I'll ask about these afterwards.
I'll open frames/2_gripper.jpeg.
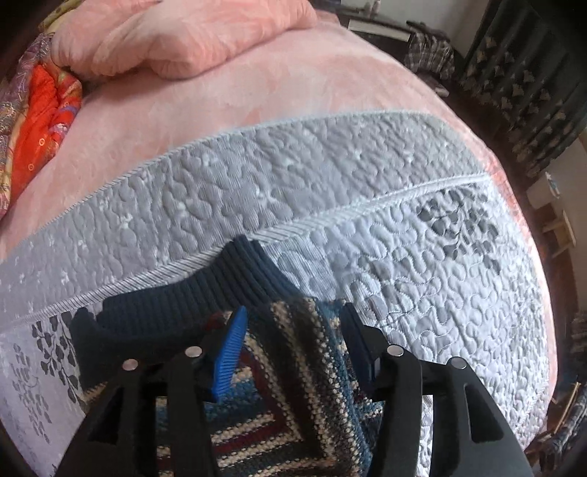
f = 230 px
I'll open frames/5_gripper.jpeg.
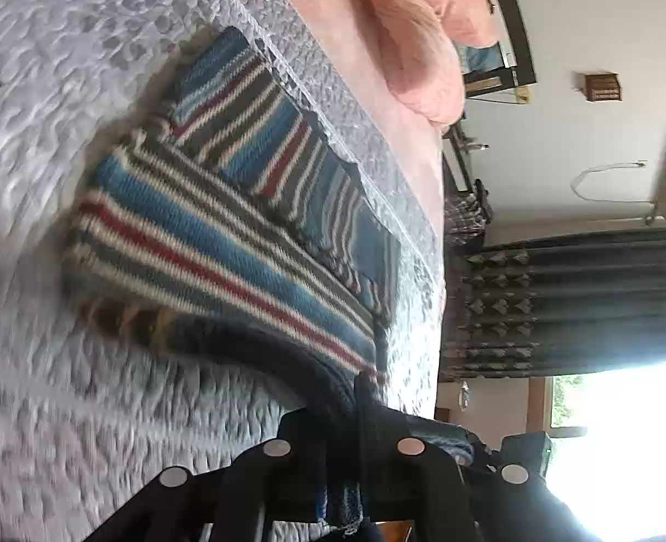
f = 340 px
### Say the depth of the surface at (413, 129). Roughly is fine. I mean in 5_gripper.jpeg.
39 inches

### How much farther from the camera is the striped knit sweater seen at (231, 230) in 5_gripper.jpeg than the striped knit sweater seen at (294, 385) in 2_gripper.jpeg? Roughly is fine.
7 inches

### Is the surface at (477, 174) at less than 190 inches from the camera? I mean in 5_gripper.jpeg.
yes

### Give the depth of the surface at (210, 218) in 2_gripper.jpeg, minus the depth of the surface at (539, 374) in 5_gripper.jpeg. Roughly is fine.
-69 inches

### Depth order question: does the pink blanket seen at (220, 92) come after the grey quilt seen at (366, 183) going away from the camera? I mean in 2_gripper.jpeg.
yes

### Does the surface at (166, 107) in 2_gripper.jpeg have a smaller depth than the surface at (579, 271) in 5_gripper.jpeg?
yes

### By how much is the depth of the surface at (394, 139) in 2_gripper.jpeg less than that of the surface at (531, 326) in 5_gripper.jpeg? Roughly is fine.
75 inches

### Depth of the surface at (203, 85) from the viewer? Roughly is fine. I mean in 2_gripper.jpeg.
12 inches

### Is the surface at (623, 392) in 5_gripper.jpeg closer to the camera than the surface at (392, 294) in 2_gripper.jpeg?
no

